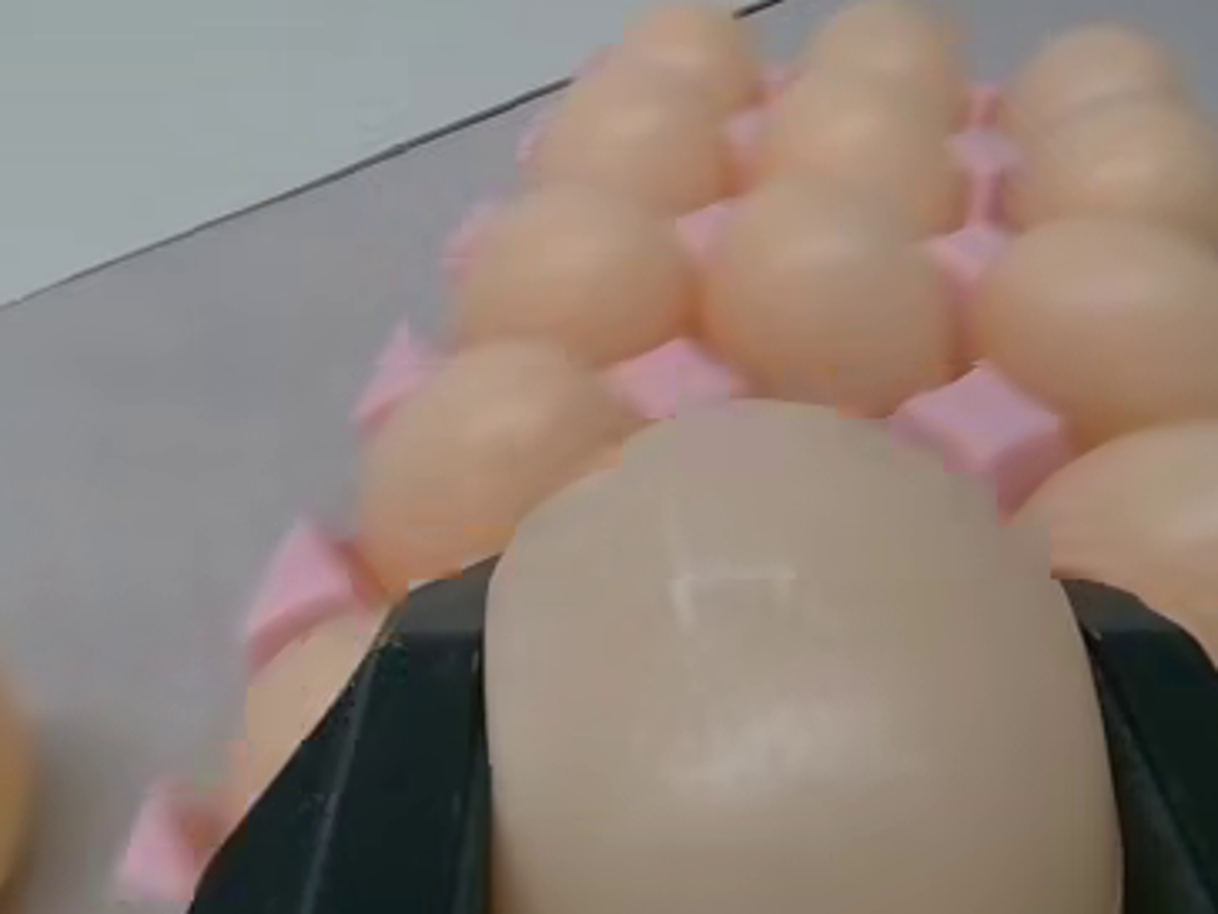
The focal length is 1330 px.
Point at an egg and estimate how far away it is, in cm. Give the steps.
Position in the image: (804, 895)
Edges: (496, 821), (1111, 804)
Span in pixels = √((1111 − 496)² + (821 − 804)²) = 615 px
Physical span ≈ 3.2 cm
Distance from the camera = focal length × physical span / span in pixels = 1330 × 3.2 / 615 = 6.9 cm
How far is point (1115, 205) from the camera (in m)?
0.206
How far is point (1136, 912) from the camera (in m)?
0.068
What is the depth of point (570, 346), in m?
0.194
